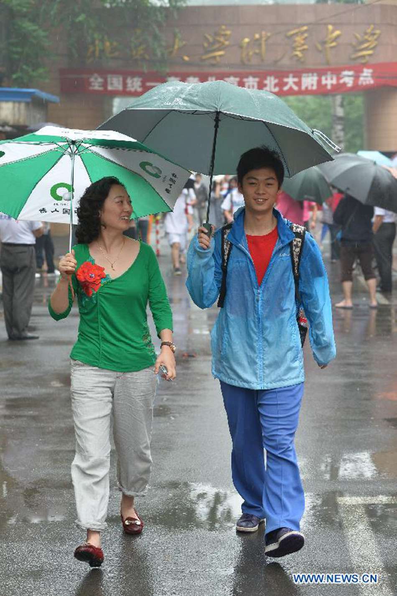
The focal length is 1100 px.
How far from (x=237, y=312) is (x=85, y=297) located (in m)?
0.72

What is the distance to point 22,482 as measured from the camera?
6.24 m

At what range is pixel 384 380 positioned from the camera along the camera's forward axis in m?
9.48

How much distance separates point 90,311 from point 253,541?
135cm

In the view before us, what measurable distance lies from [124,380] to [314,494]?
61.5 inches

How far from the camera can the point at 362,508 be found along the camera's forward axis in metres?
5.73

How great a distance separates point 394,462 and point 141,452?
214 centimetres

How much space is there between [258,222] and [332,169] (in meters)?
9.44

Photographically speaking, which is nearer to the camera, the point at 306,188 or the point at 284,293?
the point at 284,293

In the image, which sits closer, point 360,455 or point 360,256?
point 360,455

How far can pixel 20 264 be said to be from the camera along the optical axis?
11.5 metres

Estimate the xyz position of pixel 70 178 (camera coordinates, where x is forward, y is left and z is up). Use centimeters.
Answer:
(522, 61, 57)

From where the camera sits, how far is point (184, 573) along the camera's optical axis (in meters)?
4.79

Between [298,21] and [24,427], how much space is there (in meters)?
27.2

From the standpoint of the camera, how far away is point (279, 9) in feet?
108

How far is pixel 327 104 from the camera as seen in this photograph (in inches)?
2226

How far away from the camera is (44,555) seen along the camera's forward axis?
16.5ft

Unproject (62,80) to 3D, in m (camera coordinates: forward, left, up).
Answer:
(32.00, 3.97, 6.35)

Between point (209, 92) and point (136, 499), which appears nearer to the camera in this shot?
point (209, 92)

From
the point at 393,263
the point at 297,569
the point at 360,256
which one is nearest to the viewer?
the point at 297,569

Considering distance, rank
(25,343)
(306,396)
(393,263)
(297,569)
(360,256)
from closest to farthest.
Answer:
(297,569)
(306,396)
(25,343)
(360,256)
(393,263)

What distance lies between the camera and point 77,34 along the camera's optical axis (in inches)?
1231

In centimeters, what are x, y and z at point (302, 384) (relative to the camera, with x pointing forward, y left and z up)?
(521, -49, -41)
